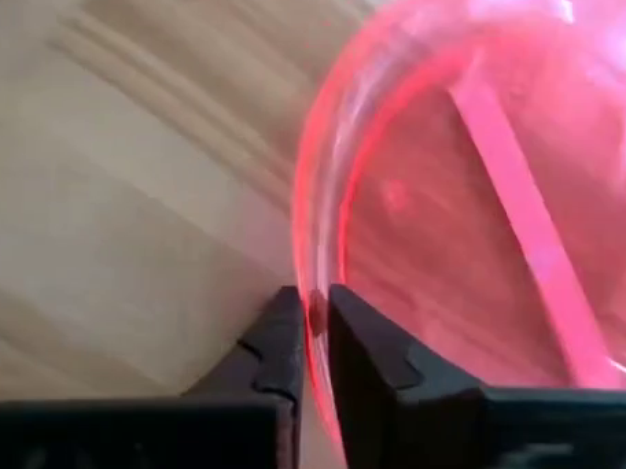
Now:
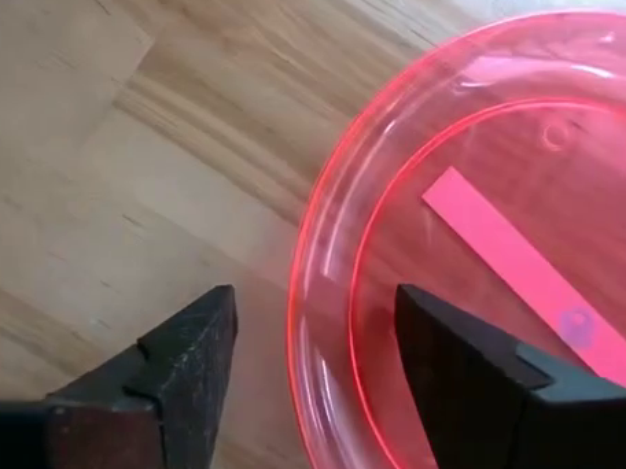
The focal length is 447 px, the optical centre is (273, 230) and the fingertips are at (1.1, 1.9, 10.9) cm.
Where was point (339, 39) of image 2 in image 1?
out of view
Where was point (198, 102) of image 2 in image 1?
[148, 47]
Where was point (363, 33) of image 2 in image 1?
out of view
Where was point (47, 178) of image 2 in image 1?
out of view
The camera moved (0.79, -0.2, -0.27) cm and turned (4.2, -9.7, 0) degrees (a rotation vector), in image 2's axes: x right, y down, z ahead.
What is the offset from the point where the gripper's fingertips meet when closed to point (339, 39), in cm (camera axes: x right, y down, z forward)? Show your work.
Same point in image 1: out of view, so can't triangulate
Depth by eye ≈ 11.4 cm
Right of the camera = (x − centre x) × depth / focal length = (339 − 273) × 11.4 / 447 = 1.7 cm
Down from the camera = (y − centre y) × depth / focal length = (39 − 230) × 11.4 / 447 = -4.9 cm
Offset = (right, down, depth) − fingertips = (1.7, -4.9, 11.4) − (1.1, 1.9, 10.9) = (0.6, -6.8, 0.5) cm
Would the fingertips close on that exact spot? no
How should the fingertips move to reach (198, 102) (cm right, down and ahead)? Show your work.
Same point in image 1: (148, 47)
Lens distortion: small
Without the rotation = (148, 47) rotated by (-4.2, 9.7, 0) degrees = (229, 89)
Shift in x = 229 − 198 = 31 px
Pixels from centre = 229 − 273 = -44 px
Depth = (focal length × move right − pixels from centre × move ahead) / shift = (447 × 0.79 − (-44) × (-0.27)) / 31 = (353.13 − 11.88) / 31 = 341.25 / 31 = 11.0 cm
Right of the camera = (x − centre x) × depth / focal length = (198 − 273) × 11.0 / 447 = -1.8 cm
Down from the camera = (y − centre y) × depth / focal length = (102 − 230) × 11.0 / 447 = -3.1 cm
Offset = (right, down, depth) − fingertips = (-1.8, -3.1, 11.0) − (1.1, 1.9, 10.9) = (-2.9, -5.0, 0.1) cm
Would the fingertips close on that exact spot? no
